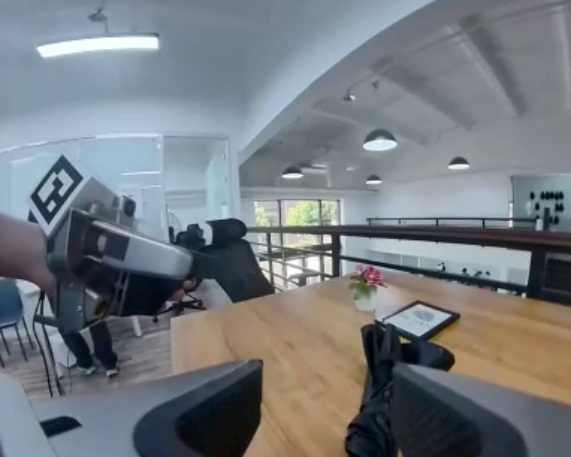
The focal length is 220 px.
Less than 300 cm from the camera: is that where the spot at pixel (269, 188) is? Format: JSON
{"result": false}
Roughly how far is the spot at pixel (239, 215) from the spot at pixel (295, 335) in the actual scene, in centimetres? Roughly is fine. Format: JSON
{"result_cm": 306}
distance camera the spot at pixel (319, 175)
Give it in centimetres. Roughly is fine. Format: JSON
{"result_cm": 622}
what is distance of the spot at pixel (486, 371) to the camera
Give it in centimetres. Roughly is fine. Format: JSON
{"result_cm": 27}
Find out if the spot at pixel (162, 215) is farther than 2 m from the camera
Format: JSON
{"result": true}
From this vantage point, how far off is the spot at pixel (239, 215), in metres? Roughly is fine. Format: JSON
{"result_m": 3.48}
